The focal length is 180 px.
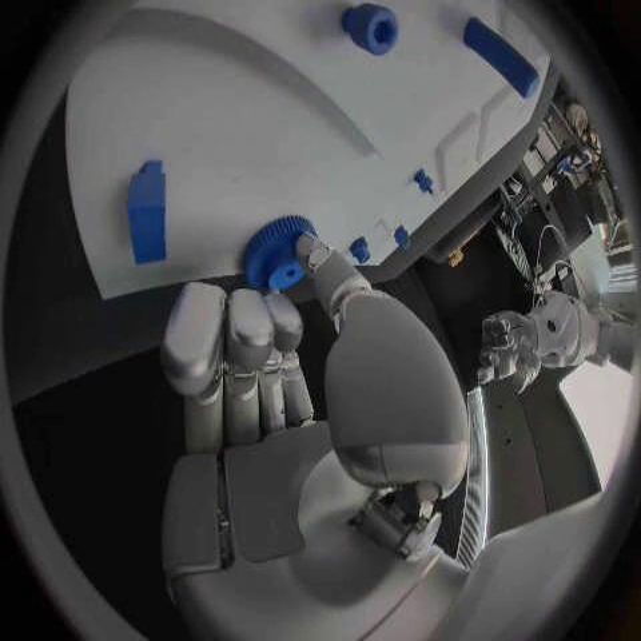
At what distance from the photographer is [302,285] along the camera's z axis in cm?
23.6

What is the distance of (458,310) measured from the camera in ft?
6.821

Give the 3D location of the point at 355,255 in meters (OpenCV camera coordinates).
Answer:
(0.047, -0.061, 0.203)

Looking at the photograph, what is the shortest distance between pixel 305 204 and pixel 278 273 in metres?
0.042

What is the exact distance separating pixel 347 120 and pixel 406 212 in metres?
0.169

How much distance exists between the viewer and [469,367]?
6.639 feet

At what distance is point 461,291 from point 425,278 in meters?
0.563

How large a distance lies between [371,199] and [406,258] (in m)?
0.390

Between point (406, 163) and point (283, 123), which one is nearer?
point (283, 123)

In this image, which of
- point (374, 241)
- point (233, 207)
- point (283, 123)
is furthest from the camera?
point (374, 241)

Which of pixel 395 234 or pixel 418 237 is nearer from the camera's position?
pixel 395 234

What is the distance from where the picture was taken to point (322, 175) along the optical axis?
0.096m

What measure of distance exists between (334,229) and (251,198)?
0.291 ft

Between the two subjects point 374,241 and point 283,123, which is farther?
point 374,241

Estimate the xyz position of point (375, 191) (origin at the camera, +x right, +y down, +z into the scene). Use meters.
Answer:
(0.052, -0.089, 0.135)

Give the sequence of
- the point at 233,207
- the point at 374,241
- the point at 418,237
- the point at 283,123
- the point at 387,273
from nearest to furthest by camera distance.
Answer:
the point at 283,123 → the point at 233,207 → the point at 374,241 → the point at 418,237 → the point at 387,273

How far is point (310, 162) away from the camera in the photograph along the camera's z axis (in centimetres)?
8.4

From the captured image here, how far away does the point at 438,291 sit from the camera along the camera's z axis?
7.395 feet

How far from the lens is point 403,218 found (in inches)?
8.30

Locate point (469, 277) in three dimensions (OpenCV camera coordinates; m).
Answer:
(2.113, -0.477, 1.903)

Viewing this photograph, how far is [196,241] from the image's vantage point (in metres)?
0.086

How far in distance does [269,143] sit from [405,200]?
17.0 centimetres

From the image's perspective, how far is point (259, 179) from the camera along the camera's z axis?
0.258 ft
